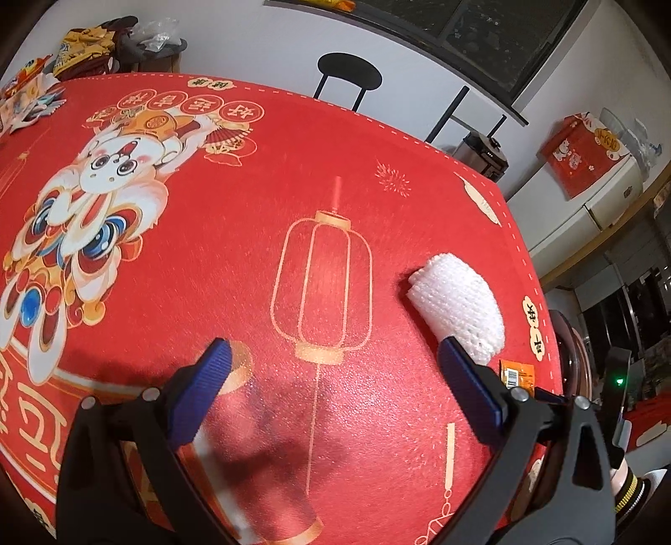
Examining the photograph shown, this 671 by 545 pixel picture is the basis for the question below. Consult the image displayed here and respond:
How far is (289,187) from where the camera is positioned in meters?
0.277

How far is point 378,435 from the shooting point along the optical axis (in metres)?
0.174

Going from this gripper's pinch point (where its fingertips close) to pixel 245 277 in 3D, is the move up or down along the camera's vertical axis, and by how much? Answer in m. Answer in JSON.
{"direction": "up", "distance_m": 0.028}

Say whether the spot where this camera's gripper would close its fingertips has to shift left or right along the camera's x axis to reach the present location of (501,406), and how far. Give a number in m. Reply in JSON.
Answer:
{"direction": "right", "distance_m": 0.054}

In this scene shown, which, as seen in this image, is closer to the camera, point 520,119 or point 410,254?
point 410,254

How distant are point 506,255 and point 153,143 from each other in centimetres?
57.7

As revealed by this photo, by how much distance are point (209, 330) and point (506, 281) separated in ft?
1.340

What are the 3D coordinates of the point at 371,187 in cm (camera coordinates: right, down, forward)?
(4.8, -10.9, 33.0)

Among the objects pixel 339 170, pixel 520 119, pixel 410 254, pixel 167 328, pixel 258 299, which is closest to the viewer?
pixel 167 328

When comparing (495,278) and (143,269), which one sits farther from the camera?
(495,278)

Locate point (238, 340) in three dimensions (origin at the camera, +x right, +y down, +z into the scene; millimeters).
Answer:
(-72, 53, 178)

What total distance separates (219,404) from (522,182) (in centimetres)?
221.6

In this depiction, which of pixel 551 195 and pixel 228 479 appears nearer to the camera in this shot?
pixel 228 479

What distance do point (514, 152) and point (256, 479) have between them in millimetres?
1989

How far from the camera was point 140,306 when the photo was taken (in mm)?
158

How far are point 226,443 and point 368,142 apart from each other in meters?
0.446

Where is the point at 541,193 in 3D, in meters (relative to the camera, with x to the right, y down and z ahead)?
(1.361, -0.503, 1.245)

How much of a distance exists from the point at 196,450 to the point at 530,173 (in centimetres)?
225.0

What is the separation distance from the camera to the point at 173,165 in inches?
9.29

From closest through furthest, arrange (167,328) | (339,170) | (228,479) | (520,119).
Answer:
(228,479)
(167,328)
(339,170)
(520,119)

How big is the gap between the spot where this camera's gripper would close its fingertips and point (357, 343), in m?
0.088

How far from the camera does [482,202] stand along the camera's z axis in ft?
1.491

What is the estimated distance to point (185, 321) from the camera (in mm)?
169

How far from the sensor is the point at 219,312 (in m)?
0.183

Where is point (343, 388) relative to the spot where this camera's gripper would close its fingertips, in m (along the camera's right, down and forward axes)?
(0.007, 0.059, 0.056)

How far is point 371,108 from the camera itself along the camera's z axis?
115.0 cm

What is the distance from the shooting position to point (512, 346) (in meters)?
0.280
